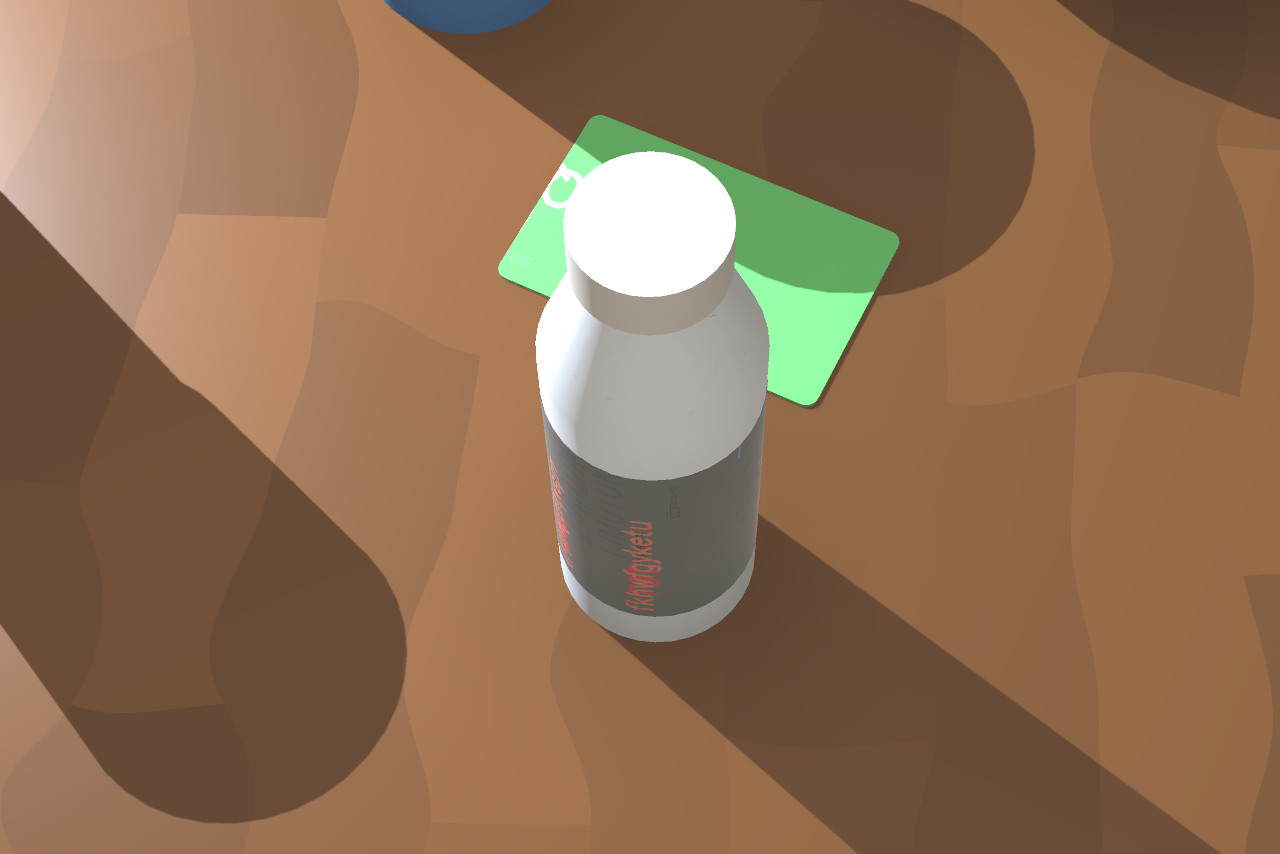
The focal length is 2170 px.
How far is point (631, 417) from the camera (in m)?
0.398
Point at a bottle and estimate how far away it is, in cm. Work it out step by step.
Position in the image: (653, 400)
Opposite edges: (540, 397), (766, 397)
Span in the image = 766 - 540 = 226 px
True span: about 4.3 cm
Distance from the camera = focal length * true span / span in the image = 2170 * 4.3 / 226 = 41.3 cm
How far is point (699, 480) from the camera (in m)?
0.418
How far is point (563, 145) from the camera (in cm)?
55.1
